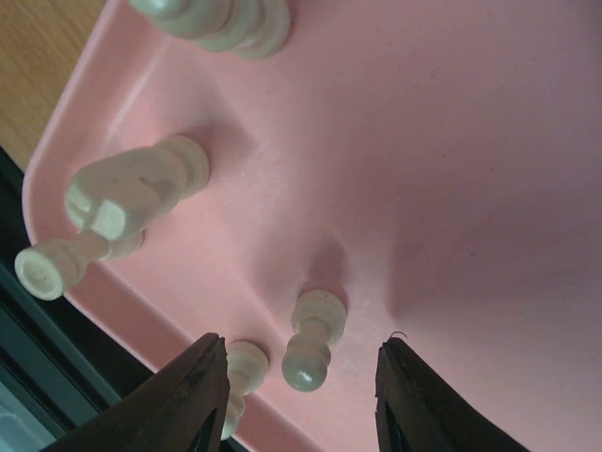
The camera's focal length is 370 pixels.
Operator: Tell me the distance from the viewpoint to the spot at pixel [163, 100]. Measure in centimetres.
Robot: Roughly 9.6 cm
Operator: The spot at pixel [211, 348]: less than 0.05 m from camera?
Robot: No
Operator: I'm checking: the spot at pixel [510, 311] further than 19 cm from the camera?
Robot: No
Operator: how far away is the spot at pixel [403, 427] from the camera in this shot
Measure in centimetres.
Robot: Roughly 7.3 cm
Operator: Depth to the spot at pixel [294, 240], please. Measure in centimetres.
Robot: Roughly 10.3 cm
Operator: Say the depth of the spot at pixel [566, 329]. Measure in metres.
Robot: Roughly 0.095 m
